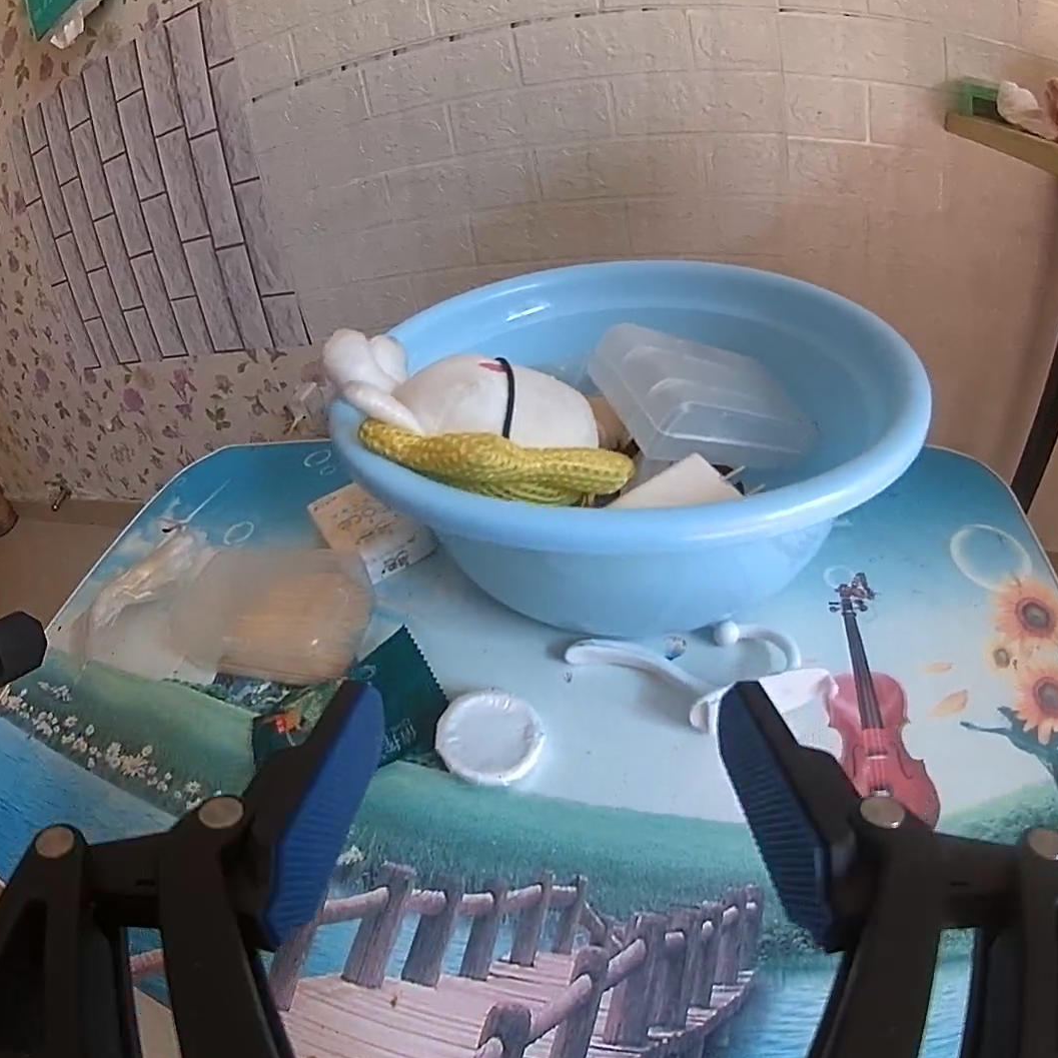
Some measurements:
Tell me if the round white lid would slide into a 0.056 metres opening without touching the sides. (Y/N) Y
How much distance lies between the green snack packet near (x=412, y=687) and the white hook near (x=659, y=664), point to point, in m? 0.096 metres
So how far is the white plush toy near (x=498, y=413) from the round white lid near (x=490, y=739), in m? 0.113 metres
